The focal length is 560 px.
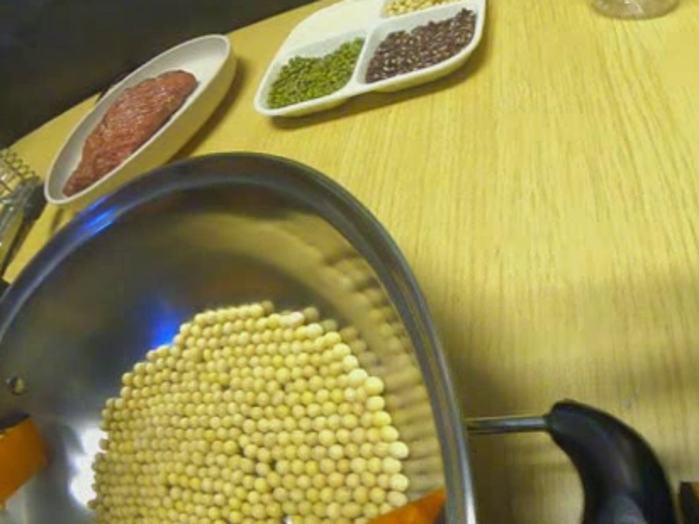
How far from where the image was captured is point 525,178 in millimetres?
229

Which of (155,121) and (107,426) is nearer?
(107,426)

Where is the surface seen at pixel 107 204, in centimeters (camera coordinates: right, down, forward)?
(-12.0, -3.0, 24.2)

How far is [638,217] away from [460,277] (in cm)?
7.6

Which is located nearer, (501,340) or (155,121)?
(501,340)

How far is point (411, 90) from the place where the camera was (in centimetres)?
31.6

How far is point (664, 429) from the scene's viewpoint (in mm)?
138

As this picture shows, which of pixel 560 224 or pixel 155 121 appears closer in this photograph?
pixel 560 224

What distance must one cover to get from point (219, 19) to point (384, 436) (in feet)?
1.821

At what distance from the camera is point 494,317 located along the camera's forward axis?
0.194m

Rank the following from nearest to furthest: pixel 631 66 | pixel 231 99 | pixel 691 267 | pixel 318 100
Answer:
1. pixel 691 267
2. pixel 631 66
3. pixel 318 100
4. pixel 231 99

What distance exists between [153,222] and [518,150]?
174 millimetres

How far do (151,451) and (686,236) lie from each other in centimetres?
25.3

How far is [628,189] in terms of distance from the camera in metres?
0.198

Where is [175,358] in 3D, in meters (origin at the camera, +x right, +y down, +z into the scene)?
(-0.088, 0.050, 0.252)

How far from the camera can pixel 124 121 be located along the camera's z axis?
1.526 feet

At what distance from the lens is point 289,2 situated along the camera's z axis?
515 mm

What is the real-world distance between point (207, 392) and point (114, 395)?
0.234 ft

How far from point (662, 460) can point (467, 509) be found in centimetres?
7.9

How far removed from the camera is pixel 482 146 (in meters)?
0.255

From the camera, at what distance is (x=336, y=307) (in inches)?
8.12

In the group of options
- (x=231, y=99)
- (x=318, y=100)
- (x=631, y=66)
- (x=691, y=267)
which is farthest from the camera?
(x=231, y=99)

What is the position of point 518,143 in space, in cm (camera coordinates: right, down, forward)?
(7.8, -6.5, 24.6)
